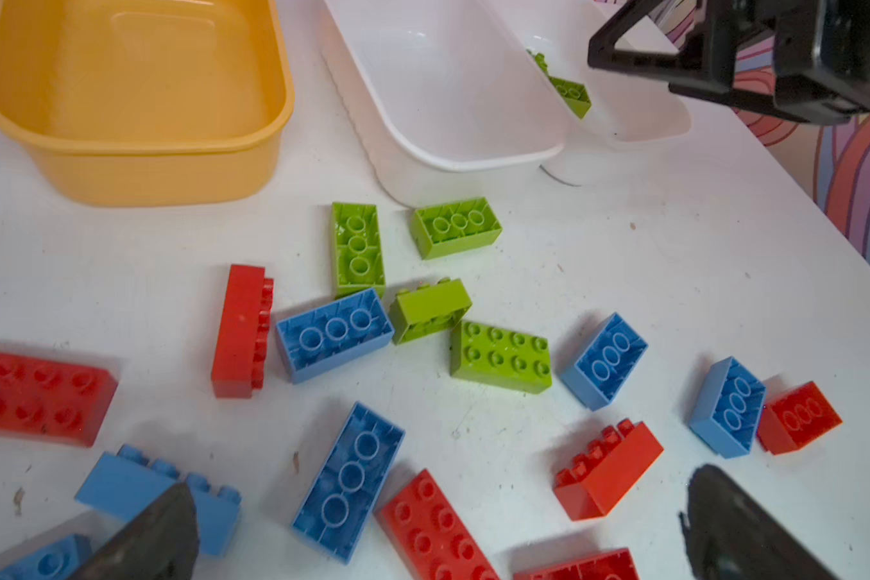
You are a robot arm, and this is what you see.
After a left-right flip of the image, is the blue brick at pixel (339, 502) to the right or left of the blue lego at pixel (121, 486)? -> left
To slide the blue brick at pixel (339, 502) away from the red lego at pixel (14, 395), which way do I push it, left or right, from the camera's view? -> right
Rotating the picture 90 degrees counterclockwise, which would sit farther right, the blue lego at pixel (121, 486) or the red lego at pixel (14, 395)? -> the blue lego
